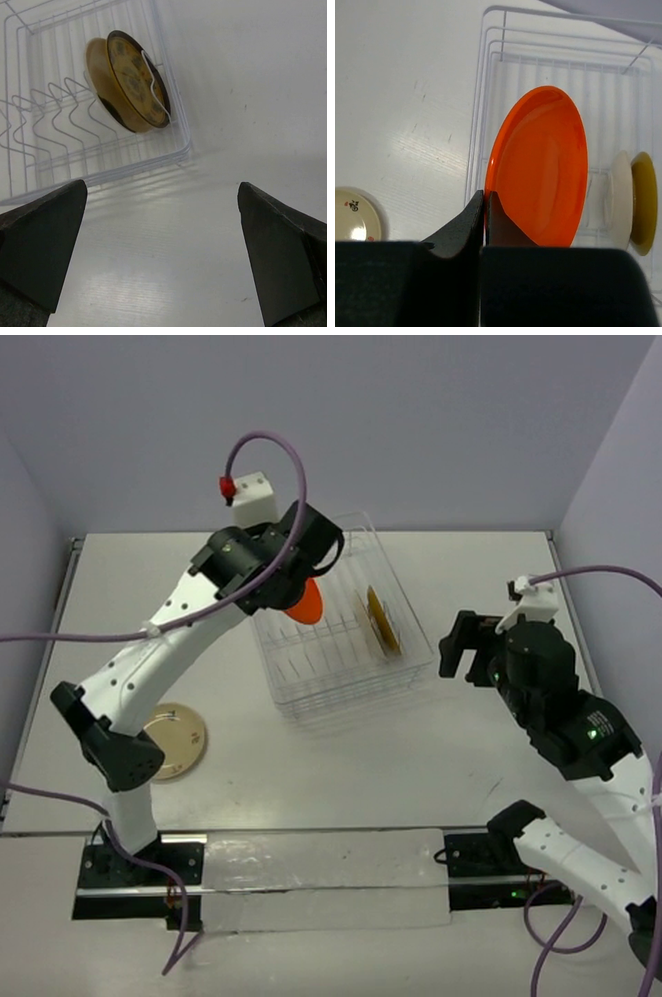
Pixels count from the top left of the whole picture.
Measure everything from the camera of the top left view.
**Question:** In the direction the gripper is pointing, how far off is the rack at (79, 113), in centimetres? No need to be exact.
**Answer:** 29 cm.

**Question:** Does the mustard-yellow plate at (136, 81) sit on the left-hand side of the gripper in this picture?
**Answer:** Yes.

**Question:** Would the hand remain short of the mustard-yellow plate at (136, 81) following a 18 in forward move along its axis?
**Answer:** No.

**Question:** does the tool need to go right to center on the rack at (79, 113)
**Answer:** No.

